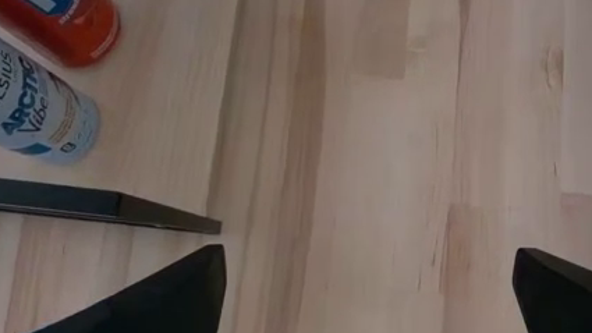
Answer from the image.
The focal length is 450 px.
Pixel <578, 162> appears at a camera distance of 0.358 m.
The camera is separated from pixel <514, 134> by 0.368 m.
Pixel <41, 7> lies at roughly 0.291 m from the camera.
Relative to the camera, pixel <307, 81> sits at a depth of 0.394 m.
